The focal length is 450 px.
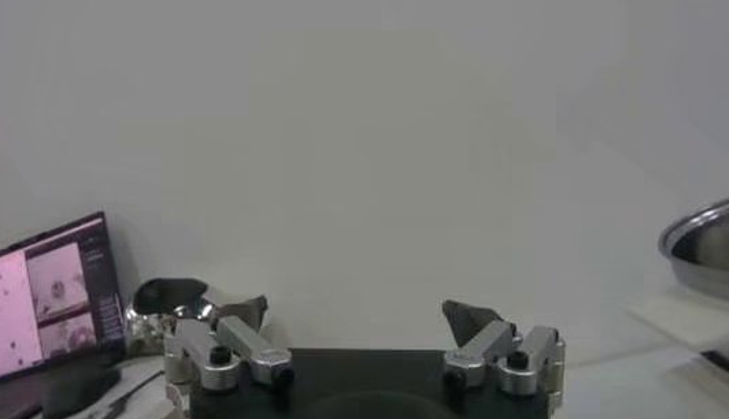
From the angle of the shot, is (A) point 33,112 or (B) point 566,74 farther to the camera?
(A) point 33,112

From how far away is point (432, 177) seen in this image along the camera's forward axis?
2.274 ft

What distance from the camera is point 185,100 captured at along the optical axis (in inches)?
30.31

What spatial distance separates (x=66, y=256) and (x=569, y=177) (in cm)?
88.2

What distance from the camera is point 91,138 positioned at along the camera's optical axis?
81.8cm

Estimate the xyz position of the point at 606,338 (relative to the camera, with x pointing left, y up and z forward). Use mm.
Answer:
(-342, -183, 662)

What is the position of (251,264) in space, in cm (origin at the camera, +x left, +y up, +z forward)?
(19.5, -9.5, 76.8)

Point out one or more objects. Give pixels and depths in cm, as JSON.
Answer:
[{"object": "laptop", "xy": [40, 301], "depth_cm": 83.4}]

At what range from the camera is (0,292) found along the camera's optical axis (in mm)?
859

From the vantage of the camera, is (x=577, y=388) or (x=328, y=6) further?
(x=328, y=6)

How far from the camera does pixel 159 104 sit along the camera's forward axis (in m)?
0.781

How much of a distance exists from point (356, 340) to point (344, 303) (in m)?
0.063

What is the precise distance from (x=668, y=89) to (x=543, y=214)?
230mm

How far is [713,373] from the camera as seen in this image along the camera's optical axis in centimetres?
32.9

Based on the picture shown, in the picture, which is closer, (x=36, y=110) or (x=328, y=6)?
(x=328, y=6)

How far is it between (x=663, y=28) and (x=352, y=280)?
1.849 ft

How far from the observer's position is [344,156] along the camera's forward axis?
0.718 m

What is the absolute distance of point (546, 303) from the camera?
0.675m
